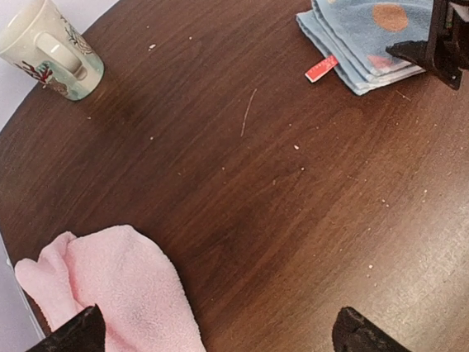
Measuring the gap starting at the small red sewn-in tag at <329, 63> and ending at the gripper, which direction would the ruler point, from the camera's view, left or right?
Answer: Left
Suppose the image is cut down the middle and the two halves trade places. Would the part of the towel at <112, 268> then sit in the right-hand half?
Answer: Yes
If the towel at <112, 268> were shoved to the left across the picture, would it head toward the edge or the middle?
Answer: The edge
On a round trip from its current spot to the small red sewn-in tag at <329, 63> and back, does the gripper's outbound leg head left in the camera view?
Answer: No
